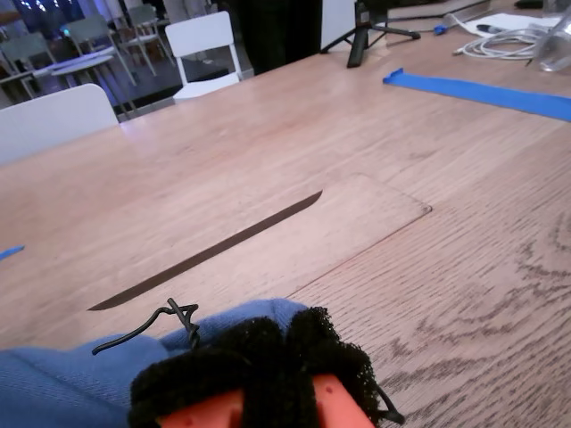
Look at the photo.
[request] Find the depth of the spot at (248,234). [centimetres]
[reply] 27.9 centimetres.
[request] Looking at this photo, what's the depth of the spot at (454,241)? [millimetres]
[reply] 220 millimetres.
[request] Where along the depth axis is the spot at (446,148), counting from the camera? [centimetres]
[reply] 32.0 centimetres.
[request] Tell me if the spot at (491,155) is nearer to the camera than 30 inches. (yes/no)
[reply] Yes.
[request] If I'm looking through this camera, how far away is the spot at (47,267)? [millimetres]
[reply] 306 millimetres.
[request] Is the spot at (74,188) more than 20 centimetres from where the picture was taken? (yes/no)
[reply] Yes.
